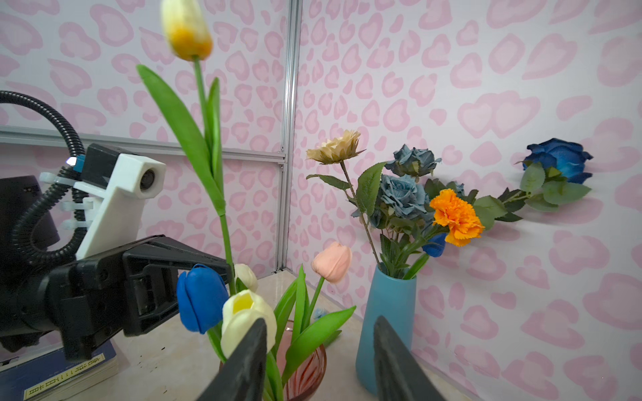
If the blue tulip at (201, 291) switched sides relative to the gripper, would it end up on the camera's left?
no
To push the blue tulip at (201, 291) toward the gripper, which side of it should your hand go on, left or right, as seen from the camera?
left
